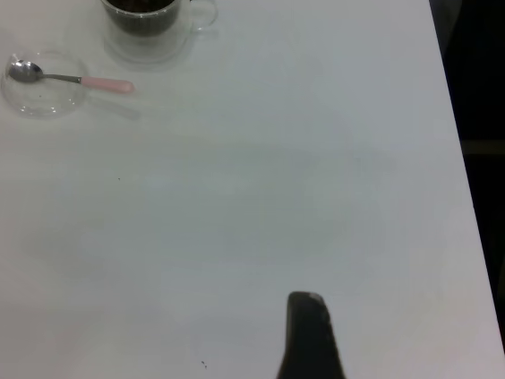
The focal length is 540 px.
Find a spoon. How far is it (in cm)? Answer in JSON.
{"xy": [22, 71], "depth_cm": 56.3}
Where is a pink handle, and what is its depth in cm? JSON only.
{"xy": [114, 86], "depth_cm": 56.1}
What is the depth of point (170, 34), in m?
0.60
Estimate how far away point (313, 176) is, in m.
0.53
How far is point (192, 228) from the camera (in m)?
0.49
